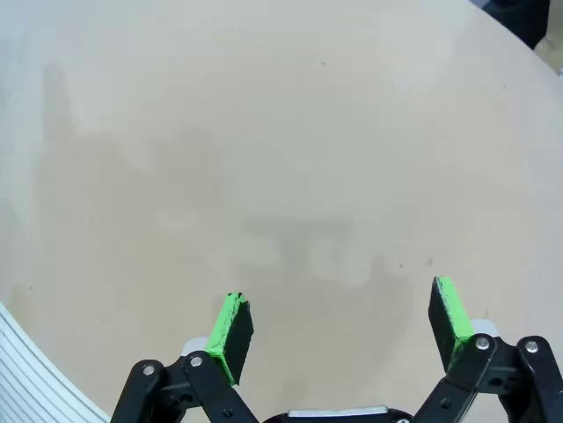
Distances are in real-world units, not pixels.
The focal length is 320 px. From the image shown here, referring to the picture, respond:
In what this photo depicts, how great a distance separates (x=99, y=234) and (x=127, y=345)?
103 millimetres

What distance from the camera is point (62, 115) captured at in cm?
29.2

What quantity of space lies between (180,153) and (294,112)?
109 millimetres

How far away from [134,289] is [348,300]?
183 millimetres

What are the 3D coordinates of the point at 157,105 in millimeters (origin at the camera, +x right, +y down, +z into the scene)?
(-117, -114, 287)

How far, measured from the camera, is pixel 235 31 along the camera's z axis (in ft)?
0.984

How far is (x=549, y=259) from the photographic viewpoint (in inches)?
9.83

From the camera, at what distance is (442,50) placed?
11.45 inches

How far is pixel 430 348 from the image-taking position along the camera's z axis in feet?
0.797

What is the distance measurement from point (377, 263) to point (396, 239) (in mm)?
27

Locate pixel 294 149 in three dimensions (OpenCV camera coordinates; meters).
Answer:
(0.015, -0.063, 0.274)

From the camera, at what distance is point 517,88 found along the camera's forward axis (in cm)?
28.3

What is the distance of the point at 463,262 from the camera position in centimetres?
25.4

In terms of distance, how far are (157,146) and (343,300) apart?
21.4cm

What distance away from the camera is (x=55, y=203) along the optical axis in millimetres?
272

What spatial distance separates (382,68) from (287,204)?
0.172m

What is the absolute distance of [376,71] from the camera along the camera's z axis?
286 mm

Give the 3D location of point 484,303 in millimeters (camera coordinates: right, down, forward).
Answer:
(191, 76, 247)
